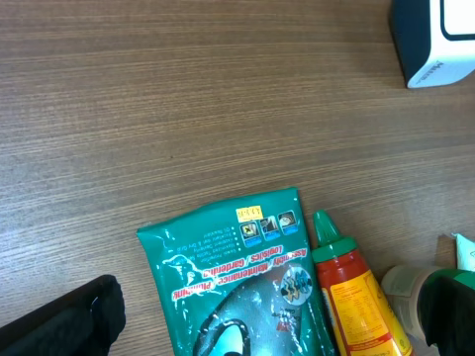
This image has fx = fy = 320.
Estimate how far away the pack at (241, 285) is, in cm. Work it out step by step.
True size ≈ 12.6 cm
Opposite edges: (162, 305), (312, 269)
Size in pixels = √((312 - 162)² + (305 - 269)²) = 154 px
Distance from the camera = focal length · true size / size in pixels = 320 · 12.6 / 154 = 26.2 cm
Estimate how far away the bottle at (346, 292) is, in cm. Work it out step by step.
True size ≈ 4.6 cm
Opposite edges: (326, 303), (374, 278)
Size in pixels = √((374 - 326)² + (303 - 278)²) = 54 px
Distance from the camera = focal length · true size / size in pixels = 320 · 4.6 / 54 = 27.3 cm
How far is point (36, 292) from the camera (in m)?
0.238
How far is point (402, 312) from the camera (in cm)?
27.0
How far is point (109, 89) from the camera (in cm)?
27.9
